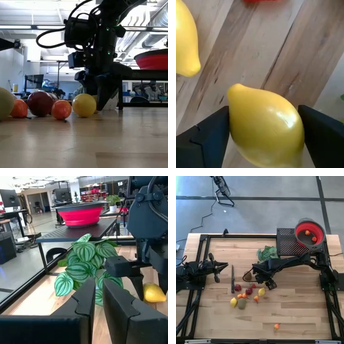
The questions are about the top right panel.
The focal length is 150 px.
Looking at this frame, how far are the fingertips from the yellow lemon at [266, 127]? Use millimetres. It's 30 millimetres.
